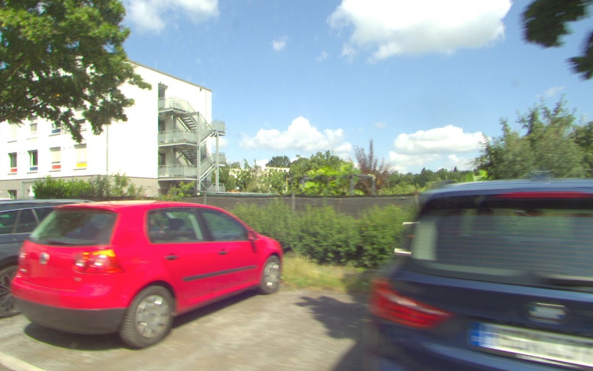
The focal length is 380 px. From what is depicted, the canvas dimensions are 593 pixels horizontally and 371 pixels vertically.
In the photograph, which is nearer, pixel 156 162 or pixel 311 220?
pixel 311 220

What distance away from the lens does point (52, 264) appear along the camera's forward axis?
359cm

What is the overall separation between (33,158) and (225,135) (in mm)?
16712

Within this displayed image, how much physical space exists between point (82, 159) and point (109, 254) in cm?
2913

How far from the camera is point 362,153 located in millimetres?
14936

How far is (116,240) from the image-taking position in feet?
12.1

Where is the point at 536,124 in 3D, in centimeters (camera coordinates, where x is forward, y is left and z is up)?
(1681, -994, 243)

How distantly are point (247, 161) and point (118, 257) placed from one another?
4388 cm

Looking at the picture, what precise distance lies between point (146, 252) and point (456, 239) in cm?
294

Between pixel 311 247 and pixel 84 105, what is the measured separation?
23.9 ft

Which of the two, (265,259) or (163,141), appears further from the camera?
(163,141)

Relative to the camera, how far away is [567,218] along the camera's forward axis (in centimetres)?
180

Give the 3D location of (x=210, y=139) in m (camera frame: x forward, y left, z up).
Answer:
(38.83, 8.78, 4.50)

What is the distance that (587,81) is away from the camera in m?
4.32

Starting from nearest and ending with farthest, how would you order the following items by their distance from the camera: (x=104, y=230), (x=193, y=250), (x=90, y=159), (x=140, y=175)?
(x=104, y=230)
(x=193, y=250)
(x=90, y=159)
(x=140, y=175)

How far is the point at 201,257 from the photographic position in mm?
4554

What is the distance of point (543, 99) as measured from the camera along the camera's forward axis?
16306mm

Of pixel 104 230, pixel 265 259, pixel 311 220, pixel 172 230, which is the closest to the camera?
pixel 104 230

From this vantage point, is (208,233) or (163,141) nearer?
(208,233)

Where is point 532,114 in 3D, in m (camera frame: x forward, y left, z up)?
(16.75, -9.76, 2.82)

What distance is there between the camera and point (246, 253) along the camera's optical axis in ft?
17.9

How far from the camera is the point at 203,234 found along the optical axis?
15.5 ft

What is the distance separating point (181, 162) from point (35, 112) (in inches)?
960
